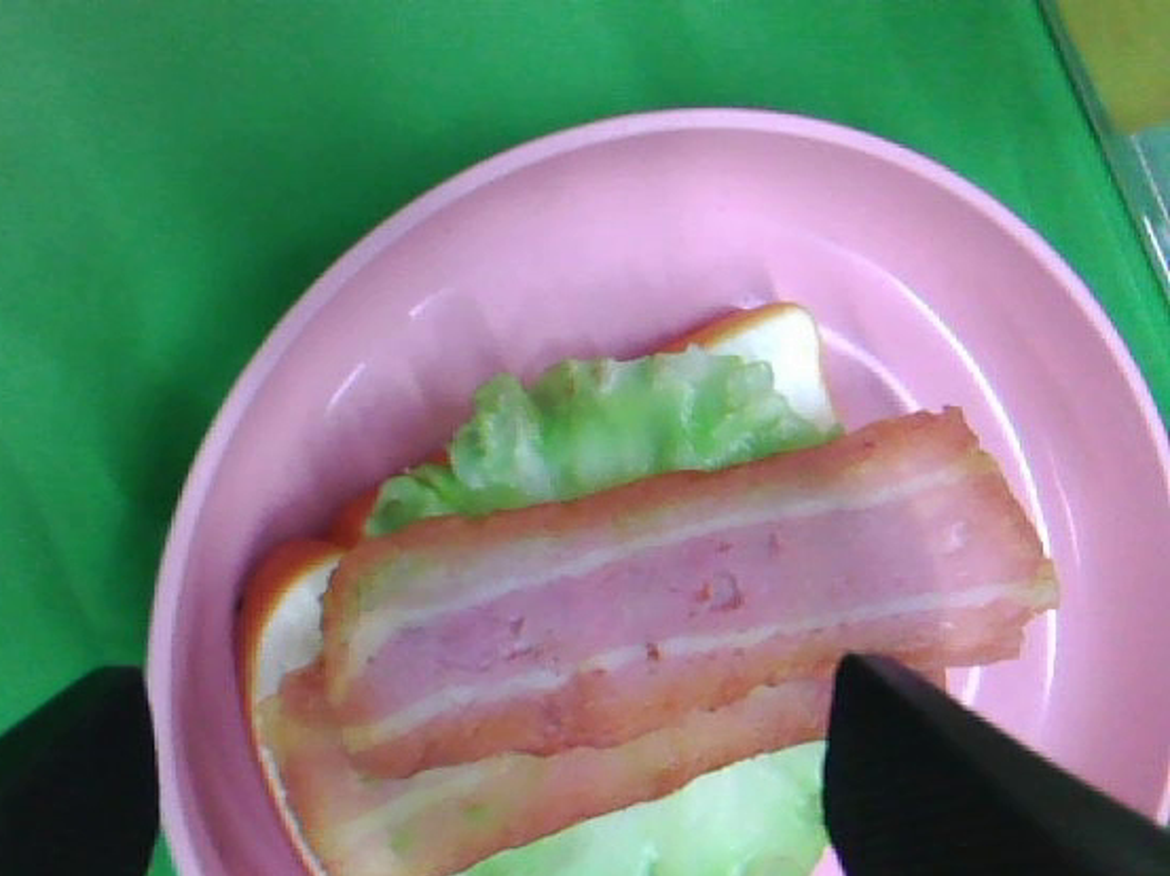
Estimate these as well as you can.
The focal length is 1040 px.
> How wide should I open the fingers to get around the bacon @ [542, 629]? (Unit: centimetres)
The bacon @ [542, 629] is roughly 4.3 cm across.
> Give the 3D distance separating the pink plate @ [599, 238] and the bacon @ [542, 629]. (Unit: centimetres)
The bacon @ [542, 629] lies at a distance from the pink plate @ [599, 238] of about 7.7 cm.
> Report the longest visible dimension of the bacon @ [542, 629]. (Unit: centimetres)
The physical length of the bacon @ [542, 629] comes to roughly 13.5 cm.
